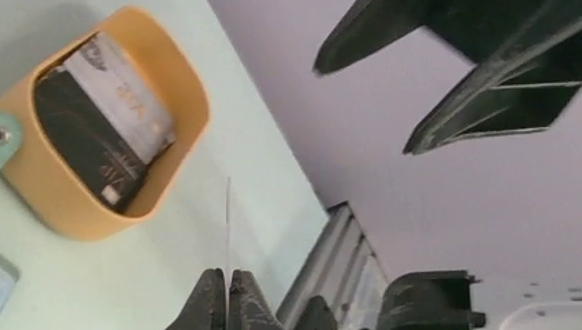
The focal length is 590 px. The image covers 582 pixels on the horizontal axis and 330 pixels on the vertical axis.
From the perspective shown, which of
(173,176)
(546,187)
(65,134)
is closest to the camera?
(65,134)

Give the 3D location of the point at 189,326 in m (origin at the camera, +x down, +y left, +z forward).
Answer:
(0.028, 0.018, 0.100)

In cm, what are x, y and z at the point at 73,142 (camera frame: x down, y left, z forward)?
(-1.3, 12.8, 34.0)

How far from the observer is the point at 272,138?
2.125ft

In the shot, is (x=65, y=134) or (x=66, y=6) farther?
(x=66, y=6)

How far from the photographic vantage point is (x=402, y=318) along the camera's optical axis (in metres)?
0.42

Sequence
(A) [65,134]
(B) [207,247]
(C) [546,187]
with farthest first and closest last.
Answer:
(C) [546,187] > (B) [207,247] > (A) [65,134]

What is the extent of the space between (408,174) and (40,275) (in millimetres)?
513

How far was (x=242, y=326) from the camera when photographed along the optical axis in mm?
100

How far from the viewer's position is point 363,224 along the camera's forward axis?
768mm

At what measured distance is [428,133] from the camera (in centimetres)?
21.9

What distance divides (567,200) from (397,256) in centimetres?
20.4

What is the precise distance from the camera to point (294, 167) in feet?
2.19

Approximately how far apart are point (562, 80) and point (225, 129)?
355 millimetres

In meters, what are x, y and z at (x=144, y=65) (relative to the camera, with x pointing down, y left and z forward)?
(-0.074, 0.111, 0.445)

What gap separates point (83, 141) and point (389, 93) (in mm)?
432

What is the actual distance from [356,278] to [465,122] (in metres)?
0.47

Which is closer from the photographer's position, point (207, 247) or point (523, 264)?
point (207, 247)

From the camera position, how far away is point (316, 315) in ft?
1.75

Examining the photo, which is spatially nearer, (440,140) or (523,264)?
(440,140)

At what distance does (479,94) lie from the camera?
0.735ft

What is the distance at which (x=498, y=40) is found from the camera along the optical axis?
0.27 meters

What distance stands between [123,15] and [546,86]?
0.29 meters
